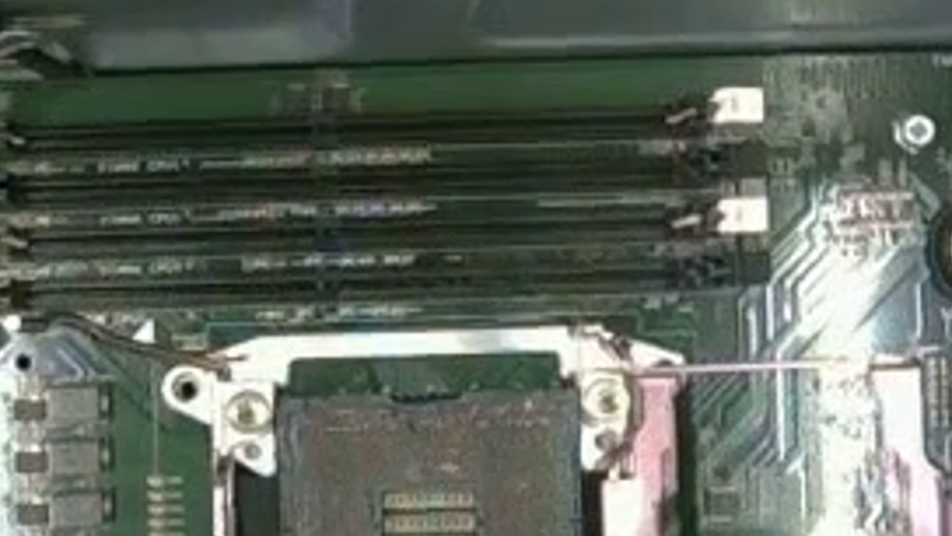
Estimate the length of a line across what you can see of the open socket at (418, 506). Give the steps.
Physical span: about 8.9 cm
Edges: (214, 511), (672, 500)
Span in pixels = sqrt((672 - 214)^2 + (511 - 500)^2) = 458 px
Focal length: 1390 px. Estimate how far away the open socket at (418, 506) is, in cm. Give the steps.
Distance = focal length * physical span / span in pixels = 1390 * 8.9 / 458 = 27.0 cm
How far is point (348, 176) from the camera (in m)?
0.28
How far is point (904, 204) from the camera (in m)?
0.28
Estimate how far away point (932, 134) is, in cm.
27.6
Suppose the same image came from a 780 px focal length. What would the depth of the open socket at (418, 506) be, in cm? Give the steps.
Distance = focal length * physical span / span in pixels = 780 * 8.9 / 458 = 15.2 cm
